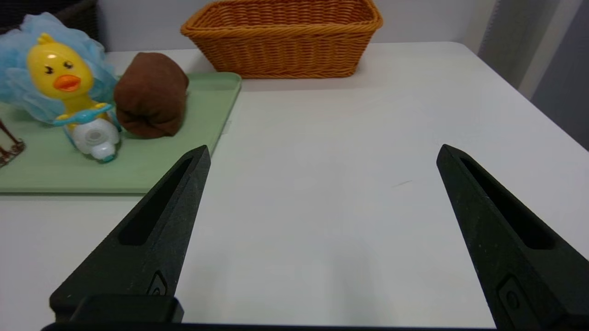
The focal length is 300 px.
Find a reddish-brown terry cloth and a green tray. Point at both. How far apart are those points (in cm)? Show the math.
Reddish-brown terry cloth: at (150, 88), depth ≈ 33.4 cm
Green tray: at (52, 169), depth ≈ 32.4 cm
Difference across the image ≈ 13.7 cm
Depth difference = 33.4 - 32.4 = 1.0 cm
Distance = √(difference across the image² + depth difference²) = √(13.7² + 1.0²) = 13.7 cm
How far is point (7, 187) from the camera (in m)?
0.299
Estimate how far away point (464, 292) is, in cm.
20.3
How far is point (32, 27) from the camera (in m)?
0.360
